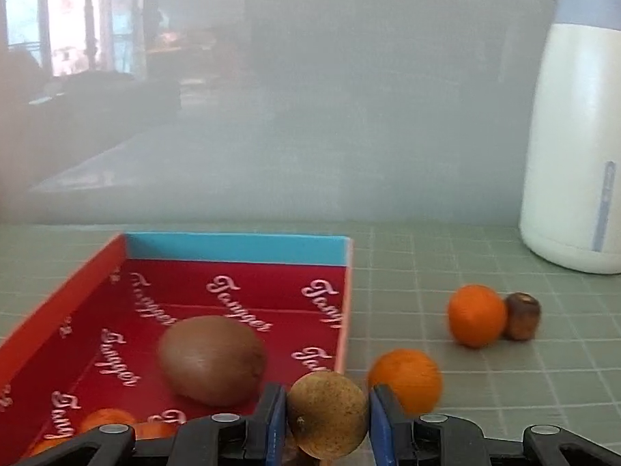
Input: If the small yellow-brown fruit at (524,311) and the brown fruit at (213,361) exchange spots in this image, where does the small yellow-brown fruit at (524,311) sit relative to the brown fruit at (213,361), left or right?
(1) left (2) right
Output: 1
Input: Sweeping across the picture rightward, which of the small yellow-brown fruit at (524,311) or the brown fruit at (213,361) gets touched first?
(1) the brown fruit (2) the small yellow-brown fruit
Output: 1
